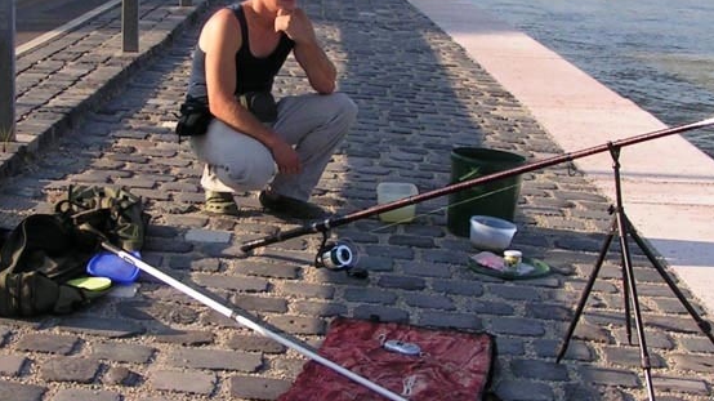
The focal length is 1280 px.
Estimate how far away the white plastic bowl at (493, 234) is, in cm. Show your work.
Edge pixels: (469, 232), (516, 232)
Physical size ≈ 22.1 cm
Apparent size = 516 - 469 = 47 px
Depth = focal length × physical size / apparent size = 1280 × 22.1 / 47 = 601.9 cm
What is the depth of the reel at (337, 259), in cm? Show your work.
Edge pixels: (314, 256), (368, 273)
Physical size ≈ 24.0 cm
Apparent size = √((368 - 314)² + (273 - 256)²) = 57 px
Depth = focal length × physical size / apparent size = 1280 × 24.0 / 57 = 538.9 cm
